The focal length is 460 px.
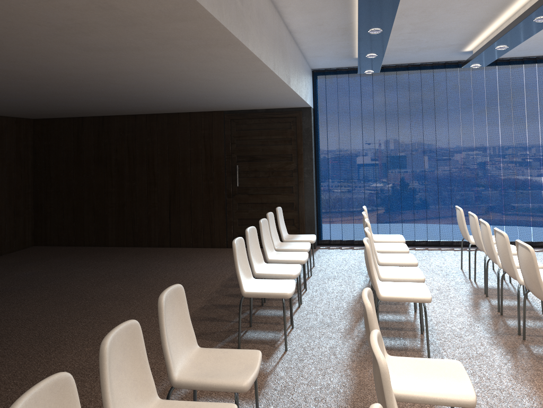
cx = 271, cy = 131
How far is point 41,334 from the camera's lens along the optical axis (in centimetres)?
446

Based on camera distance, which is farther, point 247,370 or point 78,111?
point 78,111

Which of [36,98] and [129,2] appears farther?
[36,98]

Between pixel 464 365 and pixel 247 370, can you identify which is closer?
pixel 247 370

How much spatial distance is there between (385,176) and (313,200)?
1322 mm

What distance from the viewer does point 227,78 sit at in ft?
15.8

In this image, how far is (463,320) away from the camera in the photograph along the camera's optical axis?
15.0 feet

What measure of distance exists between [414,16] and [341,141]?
3.39 metres

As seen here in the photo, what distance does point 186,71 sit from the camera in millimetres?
4319

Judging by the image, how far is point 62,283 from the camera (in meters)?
6.27

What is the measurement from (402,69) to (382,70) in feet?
1.12

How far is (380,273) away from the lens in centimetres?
463

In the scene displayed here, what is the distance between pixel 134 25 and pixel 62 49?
0.87 metres

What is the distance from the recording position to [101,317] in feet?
16.1

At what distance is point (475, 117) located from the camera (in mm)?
7824

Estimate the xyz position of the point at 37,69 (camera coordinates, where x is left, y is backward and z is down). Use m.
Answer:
(2.02, -4.02, -0.54)

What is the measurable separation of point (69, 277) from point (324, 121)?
475 centimetres

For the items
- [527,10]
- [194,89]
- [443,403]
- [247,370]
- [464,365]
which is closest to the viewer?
[443,403]

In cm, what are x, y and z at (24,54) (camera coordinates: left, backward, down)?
(183, -344, -57)

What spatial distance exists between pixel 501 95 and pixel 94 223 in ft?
25.0

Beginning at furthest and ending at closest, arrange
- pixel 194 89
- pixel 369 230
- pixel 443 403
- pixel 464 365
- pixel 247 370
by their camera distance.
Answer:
pixel 194 89 > pixel 369 230 > pixel 464 365 > pixel 247 370 > pixel 443 403

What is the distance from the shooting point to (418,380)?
2.49 meters

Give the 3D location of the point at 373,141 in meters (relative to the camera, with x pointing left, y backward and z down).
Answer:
(-1.79, -8.14, 0.16)
